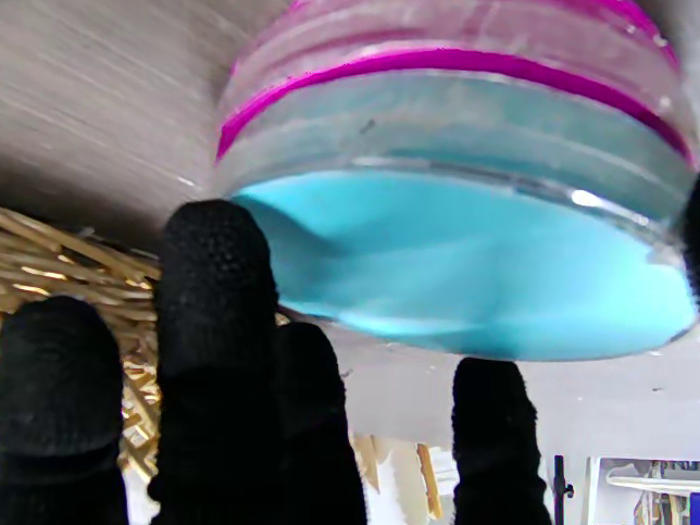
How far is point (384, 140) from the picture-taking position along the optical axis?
0.076 m

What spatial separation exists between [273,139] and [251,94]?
0.016m

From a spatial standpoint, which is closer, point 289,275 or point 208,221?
point 208,221

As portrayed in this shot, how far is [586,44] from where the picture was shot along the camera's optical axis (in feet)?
0.276

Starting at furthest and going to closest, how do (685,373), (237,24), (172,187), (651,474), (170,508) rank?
(651,474)
(685,373)
(172,187)
(237,24)
(170,508)

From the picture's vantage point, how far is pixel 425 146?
0.075 metres

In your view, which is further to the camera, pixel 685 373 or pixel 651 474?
pixel 651 474

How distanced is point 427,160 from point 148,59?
0.065 m

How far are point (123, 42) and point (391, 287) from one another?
0.066m

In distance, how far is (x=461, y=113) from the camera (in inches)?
2.99

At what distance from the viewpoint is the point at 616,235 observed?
0.081 meters

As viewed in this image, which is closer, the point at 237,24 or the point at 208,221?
the point at 208,221

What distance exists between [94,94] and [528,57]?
87 mm

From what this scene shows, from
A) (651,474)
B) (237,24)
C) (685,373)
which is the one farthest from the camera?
(651,474)

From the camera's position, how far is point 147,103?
12.4cm

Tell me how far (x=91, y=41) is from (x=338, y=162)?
2.38 inches

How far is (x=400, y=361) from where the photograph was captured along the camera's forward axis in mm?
318

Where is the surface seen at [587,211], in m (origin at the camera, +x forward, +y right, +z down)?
(0.077, 0.029, -0.006)

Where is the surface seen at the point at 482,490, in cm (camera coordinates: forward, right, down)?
(13.3, 2.9, 5.1)

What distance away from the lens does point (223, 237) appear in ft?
0.251

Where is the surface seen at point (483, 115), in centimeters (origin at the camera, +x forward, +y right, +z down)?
(7.6, 1.6, -1.8)

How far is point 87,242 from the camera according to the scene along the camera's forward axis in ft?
0.609

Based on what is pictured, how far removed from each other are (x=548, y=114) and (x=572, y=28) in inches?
0.64
